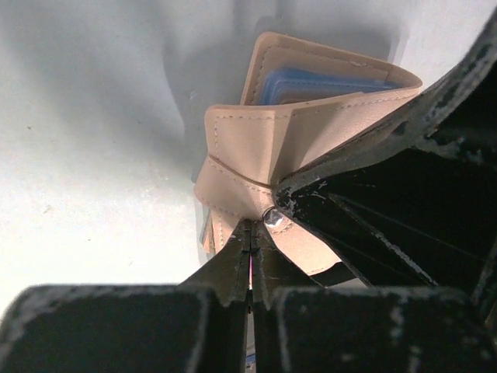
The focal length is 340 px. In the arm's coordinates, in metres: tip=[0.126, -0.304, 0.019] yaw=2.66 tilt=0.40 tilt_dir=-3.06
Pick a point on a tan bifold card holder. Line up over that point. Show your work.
Tan bifold card holder: pixel (265, 139)
Going straight down, the gripper lands at: (242, 211)
Gap right in the picture: about 0.005 m
Gap up in the picture: about 0.047 m
Picture right, in the arm's axes = (cos(yaw), sin(yaw)) = (cos(2.66), sin(2.66)) = (-0.886, 0.463)
Picture up, in the arm's axes = (-sin(yaw), cos(yaw)) = (-0.463, -0.886)
Move = gap right * picture right + gap up * picture up = 0.005 * (-0.886, 0.463) + 0.047 * (-0.463, -0.886) = (-0.026, -0.039) m
Target = tip + move = (0.126, -0.304) + (-0.026, -0.039) = (0.100, -0.343) m
Length of the move = sqrt((-0.026)^2 + (-0.039)^2) = 0.047 m
Lined up before the move (within 0.02 m)? 0.047 >= 0.02, so no
